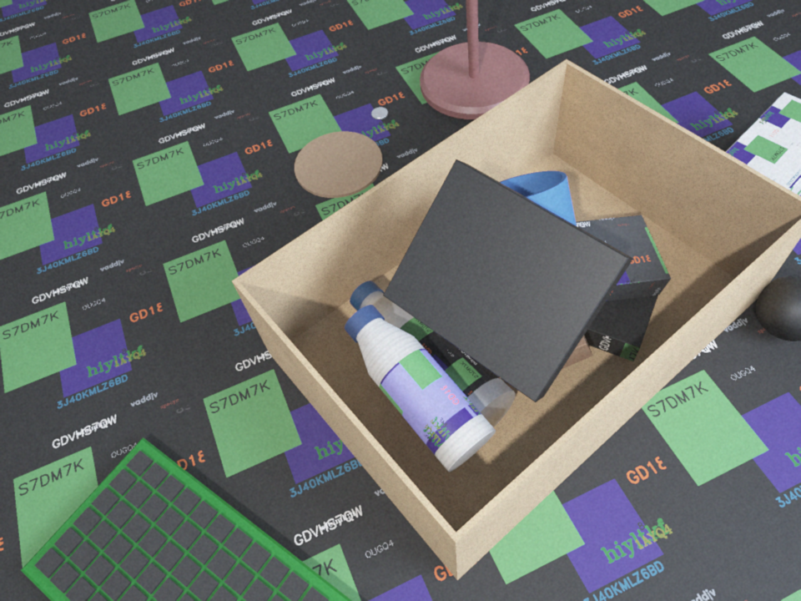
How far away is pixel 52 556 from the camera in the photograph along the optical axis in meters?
0.506

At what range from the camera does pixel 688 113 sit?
73.8 centimetres

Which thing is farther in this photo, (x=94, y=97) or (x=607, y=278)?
(x=94, y=97)

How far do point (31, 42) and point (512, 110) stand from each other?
2.393 feet

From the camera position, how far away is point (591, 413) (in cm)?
42.6

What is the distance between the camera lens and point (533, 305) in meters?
0.451

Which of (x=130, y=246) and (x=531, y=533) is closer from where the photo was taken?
(x=531, y=533)

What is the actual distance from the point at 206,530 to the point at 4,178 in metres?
0.527

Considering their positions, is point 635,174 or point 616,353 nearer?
point 616,353

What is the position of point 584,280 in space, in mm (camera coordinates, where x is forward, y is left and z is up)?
(435, -123, 14)

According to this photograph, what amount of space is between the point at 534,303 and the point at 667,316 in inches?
8.20

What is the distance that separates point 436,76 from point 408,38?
0.363ft

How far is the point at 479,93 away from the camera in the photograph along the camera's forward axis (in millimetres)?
759

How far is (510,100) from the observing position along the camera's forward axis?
0.597 metres

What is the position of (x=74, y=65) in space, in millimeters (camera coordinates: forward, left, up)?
(884, 444, 320)

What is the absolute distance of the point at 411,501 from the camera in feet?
1.422

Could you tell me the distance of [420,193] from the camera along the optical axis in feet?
1.955
